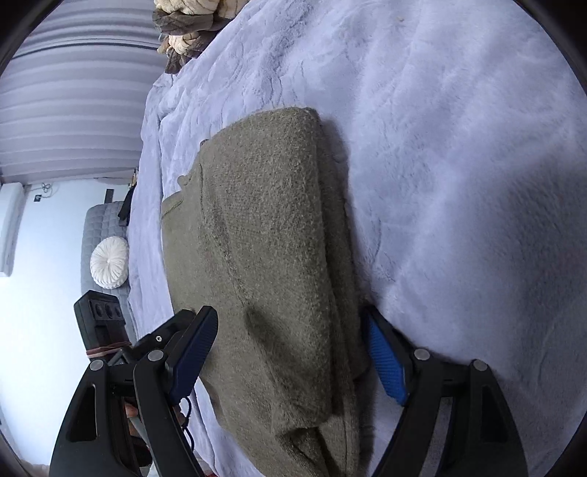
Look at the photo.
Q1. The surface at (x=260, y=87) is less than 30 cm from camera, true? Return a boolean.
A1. True

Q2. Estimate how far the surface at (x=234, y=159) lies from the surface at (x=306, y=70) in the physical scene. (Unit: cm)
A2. About 7.1 cm.

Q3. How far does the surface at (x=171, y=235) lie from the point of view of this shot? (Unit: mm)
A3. About 223 mm.

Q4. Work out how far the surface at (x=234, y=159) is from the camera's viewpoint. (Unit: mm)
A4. About 116 mm.

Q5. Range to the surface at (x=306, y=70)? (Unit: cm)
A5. About 10.3 cm.

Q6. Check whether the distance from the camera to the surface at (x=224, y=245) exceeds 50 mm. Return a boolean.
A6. True

